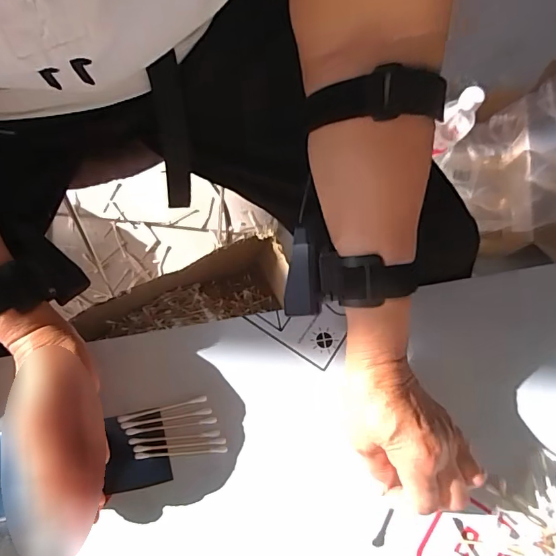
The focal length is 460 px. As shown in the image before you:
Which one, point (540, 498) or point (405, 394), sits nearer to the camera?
point (405, 394)

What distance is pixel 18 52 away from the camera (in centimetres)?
21.0

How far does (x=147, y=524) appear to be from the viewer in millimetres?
322

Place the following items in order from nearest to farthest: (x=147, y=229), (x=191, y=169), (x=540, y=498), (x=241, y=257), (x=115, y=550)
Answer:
(x=115, y=550), (x=540, y=498), (x=191, y=169), (x=241, y=257), (x=147, y=229)

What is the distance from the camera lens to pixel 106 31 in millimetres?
224

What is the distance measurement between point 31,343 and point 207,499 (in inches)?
7.06

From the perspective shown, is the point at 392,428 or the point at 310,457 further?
the point at 310,457

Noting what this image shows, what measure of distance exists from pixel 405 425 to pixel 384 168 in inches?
6.56

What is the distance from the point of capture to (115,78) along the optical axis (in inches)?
10.29

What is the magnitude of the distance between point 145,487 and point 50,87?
277mm

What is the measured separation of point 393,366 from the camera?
0.324m

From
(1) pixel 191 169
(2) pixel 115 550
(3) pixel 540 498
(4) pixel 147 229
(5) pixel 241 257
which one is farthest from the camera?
(4) pixel 147 229

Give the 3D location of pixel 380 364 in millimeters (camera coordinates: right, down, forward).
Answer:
(70, 63, 323)

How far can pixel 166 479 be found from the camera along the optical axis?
335 millimetres

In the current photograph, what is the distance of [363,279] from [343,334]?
0.094m

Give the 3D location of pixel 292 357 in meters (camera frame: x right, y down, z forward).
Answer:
(0.011, 0.070, 0.386)

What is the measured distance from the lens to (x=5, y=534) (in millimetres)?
300

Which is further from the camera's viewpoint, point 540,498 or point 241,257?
point 241,257

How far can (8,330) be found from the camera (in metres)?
0.300

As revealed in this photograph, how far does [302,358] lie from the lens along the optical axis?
1.271 feet

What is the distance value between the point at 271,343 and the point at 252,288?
0.472 meters

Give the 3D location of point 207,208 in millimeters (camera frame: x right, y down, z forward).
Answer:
(-143, -130, 917)

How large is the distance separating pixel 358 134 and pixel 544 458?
0.999 ft
